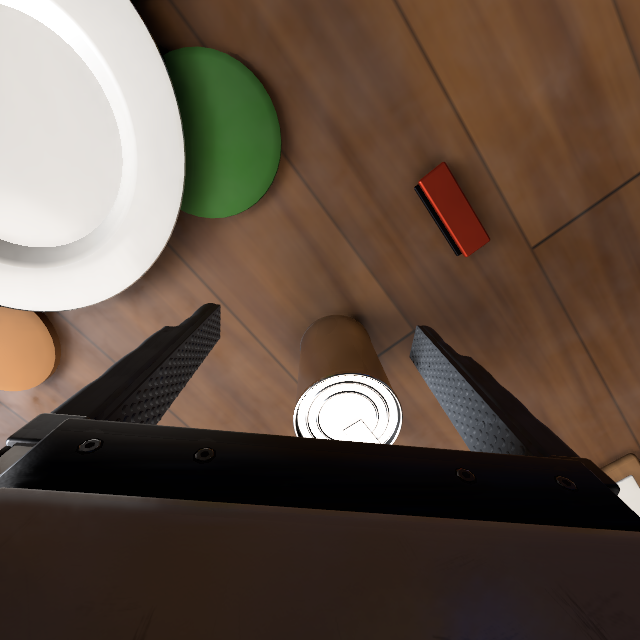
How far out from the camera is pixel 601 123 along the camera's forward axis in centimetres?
23.8

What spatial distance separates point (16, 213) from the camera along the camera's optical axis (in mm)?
245

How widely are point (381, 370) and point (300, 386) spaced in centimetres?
5.4

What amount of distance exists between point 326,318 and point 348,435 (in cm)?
11.2

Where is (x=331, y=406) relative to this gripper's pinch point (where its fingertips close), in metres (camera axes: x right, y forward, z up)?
(0.008, -0.017, -0.046)

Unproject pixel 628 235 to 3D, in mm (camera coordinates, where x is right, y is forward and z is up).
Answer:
(264, 266, 72)

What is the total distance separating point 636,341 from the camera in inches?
11.78

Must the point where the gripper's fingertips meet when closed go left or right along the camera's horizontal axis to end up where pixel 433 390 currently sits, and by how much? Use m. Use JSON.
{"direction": "right", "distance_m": 0.064}

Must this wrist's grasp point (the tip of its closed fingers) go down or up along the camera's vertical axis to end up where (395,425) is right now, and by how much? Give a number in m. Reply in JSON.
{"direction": "down", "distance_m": 0.059}

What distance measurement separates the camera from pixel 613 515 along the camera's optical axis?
0.065 meters

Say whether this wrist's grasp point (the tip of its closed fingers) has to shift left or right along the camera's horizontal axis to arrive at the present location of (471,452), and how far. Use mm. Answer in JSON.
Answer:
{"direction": "right", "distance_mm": 39}

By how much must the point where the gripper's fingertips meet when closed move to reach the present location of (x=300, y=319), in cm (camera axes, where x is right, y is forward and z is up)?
(-1.7, 7.6, 0.8)

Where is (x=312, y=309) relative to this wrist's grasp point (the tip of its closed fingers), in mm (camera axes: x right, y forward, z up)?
(-6, 73, 17)

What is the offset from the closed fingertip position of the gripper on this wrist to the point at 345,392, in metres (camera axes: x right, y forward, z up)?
(0.017, -0.021, -0.036)

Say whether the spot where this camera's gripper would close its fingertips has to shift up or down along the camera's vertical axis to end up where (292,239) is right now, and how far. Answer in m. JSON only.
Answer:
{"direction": "up", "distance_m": 0.075}

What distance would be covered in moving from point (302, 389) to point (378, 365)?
2.16 inches

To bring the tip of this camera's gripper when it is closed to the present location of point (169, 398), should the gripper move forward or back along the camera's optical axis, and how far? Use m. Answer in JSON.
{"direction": "back", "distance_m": 0.076}

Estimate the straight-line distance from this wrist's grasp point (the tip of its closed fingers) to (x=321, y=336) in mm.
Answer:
36

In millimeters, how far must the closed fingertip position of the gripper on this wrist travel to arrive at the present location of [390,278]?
101

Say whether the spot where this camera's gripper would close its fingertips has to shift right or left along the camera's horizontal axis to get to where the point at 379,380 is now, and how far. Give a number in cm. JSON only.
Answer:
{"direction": "right", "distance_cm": 3.6}
